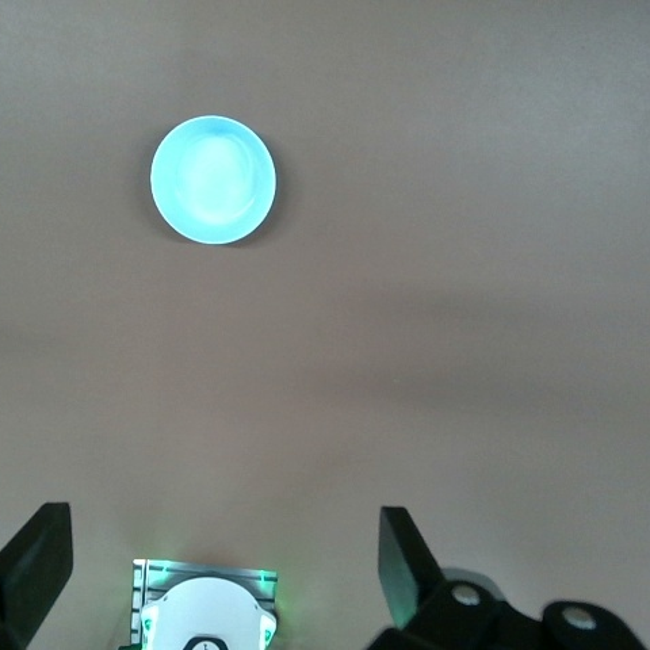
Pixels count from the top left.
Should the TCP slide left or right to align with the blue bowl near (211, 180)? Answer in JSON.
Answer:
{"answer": "left"}
